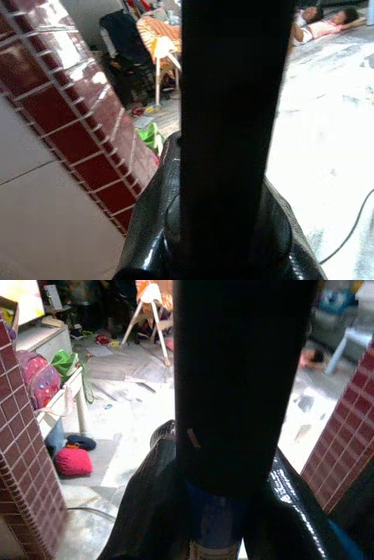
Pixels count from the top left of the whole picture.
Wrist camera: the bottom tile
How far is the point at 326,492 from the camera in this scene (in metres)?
0.718

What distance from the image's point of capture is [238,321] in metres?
0.062

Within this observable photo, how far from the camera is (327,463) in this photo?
2.364 feet

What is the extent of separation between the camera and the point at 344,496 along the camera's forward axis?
0.660m

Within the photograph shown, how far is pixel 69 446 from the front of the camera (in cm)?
109.9

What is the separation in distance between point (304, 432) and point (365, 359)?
0.622 metres

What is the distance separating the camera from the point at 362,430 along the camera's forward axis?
60.3 centimetres

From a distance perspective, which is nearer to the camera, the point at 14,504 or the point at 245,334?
the point at 245,334

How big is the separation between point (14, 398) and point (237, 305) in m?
0.627

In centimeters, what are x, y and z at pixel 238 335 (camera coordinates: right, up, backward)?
(1.4, 2.2, -6.3)

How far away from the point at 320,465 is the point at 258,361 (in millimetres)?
811

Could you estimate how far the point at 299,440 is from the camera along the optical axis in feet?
3.847

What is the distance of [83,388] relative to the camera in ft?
3.586

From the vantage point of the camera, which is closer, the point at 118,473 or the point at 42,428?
the point at 42,428

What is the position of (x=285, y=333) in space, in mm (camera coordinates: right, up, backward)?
(26, 22, -64)

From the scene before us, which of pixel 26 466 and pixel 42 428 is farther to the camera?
pixel 42 428

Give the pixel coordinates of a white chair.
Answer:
[150, 294]

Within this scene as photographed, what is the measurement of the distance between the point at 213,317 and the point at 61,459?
109.1 centimetres
